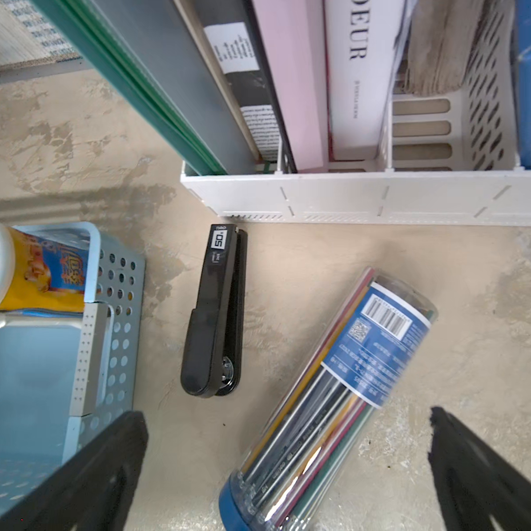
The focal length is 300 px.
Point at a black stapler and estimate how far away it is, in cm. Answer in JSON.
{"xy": [215, 329], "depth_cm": 25.0}
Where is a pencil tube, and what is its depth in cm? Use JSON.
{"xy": [274, 491], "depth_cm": 21.5}
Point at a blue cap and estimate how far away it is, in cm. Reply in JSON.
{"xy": [227, 511], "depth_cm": 21.6}
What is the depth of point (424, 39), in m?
0.253
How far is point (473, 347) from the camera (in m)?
0.259
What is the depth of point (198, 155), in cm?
22.7
